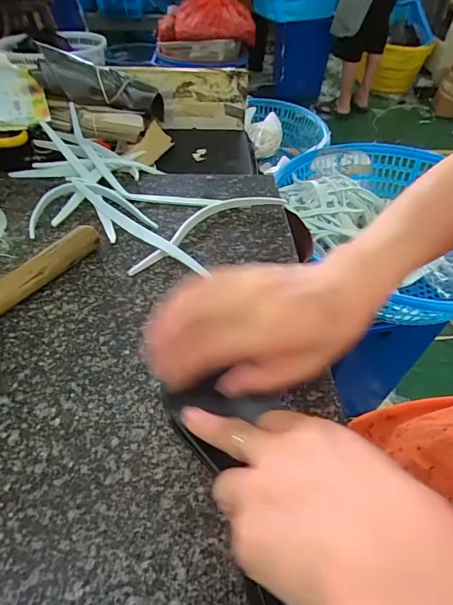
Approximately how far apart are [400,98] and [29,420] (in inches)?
103.29

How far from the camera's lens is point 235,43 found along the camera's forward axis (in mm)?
1897

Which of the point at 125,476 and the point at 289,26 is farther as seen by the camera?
the point at 289,26

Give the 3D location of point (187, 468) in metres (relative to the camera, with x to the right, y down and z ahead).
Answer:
(-0.025, 0.106, 0.248)

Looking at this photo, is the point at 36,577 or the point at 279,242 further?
the point at 279,242

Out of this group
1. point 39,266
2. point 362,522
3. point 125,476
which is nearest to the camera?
point 362,522

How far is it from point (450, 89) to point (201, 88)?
6.822 feet

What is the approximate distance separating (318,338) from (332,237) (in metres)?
0.55

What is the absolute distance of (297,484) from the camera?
16.4 centimetres

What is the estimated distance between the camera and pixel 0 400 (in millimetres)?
273

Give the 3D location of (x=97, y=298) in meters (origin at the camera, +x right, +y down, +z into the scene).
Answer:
(-0.114, -0.003, 0.342)

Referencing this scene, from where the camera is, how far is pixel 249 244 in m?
0.40

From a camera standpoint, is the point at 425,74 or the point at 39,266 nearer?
the point at 39,266

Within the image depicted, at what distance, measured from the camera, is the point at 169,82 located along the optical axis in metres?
0.56

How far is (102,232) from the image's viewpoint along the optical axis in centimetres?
40.4

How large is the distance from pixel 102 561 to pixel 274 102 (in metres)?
1.34

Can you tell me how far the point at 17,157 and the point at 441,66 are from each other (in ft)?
7.58

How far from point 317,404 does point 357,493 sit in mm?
134

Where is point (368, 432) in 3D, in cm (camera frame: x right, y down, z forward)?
(15.4, 14.1, 42.1)

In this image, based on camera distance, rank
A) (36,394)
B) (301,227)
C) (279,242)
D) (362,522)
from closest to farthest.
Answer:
(362,522) → (36,394) → (279,242) → (301,227)

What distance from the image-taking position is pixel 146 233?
1.273 ft

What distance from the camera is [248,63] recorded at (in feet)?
6.98

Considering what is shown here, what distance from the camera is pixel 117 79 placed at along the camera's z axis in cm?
53.6
